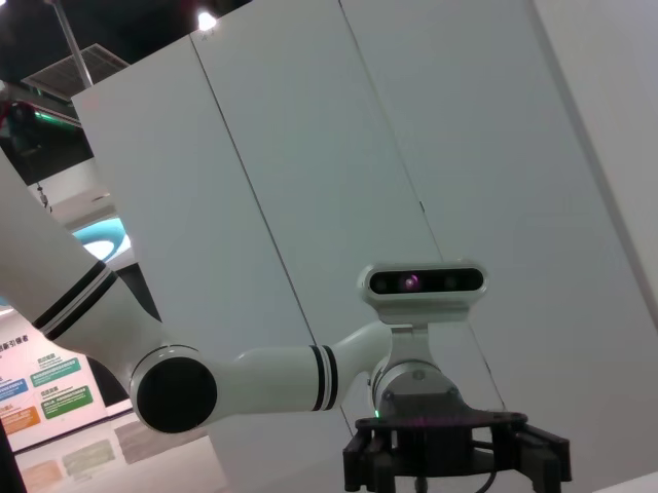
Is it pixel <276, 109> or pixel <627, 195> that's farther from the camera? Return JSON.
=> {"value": "pixel <276, 109>"}
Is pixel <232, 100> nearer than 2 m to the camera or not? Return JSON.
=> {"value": true}
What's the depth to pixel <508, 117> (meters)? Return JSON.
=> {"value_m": 1.35}
